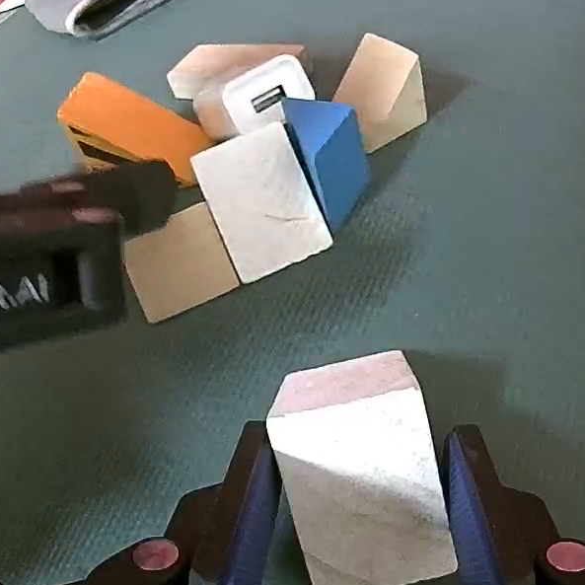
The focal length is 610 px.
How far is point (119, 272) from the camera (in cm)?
9.7
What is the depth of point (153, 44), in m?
0.313
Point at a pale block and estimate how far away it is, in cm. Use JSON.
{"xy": [381, 83], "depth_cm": 20.4}
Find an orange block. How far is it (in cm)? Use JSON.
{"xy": [107, 118], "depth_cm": 20.1}
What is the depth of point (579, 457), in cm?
12.5
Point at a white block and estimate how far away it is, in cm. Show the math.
Location: (259, 198)
Edges: (234, 138), (288, 264)
Apparent size = √((288 − 234)² + (264 − 138)²) = 137 px
True size ≈ 4.1 cm
Depth = focal length × true size ÷ apparent size = 610 × 4.1 ÷ 137 = 18.3 cm
